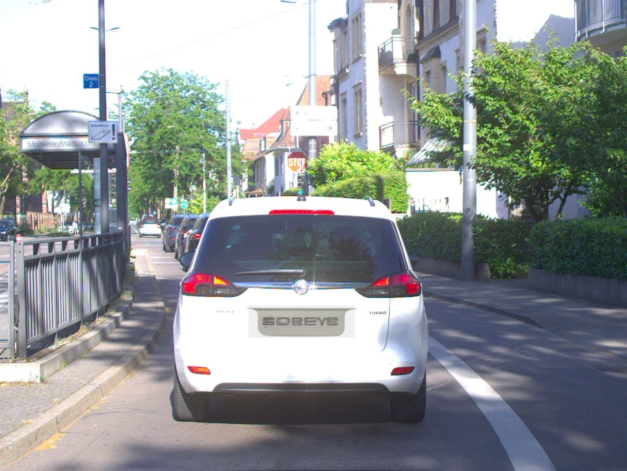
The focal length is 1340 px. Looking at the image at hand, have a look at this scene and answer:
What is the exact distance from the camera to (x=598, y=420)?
10089 mm

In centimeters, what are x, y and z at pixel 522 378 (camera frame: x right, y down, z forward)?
(197, 133, 1262)

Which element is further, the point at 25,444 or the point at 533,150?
the point at 533,150

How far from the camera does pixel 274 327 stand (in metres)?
9.51

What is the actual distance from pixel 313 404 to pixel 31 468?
2323mm

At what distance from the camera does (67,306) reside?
12.5 metres

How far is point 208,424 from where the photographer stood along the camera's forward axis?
9.42 meters

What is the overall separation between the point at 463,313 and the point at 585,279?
2.60m

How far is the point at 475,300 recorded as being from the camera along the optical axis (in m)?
22.8

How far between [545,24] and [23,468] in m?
37.3

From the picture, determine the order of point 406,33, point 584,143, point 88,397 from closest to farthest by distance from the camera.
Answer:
point 88,397 → point 584,143 → point 406,33

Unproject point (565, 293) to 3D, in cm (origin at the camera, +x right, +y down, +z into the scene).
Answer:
(434, 99, 2311)

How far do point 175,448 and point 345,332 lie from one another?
1357 millimetres

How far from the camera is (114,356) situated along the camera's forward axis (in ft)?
42.5

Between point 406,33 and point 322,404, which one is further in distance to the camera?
point 406,33

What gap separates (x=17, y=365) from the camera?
11.0 metres

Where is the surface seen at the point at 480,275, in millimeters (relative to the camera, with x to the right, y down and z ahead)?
(3480, 827, 27951)

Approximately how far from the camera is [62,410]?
9.70m

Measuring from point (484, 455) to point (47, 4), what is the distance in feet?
67.3

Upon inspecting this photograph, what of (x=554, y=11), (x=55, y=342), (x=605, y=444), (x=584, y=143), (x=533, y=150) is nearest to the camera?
(x=605, y=444)

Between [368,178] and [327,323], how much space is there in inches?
1345

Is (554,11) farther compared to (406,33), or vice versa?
(406,33)

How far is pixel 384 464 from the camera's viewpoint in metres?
8.27
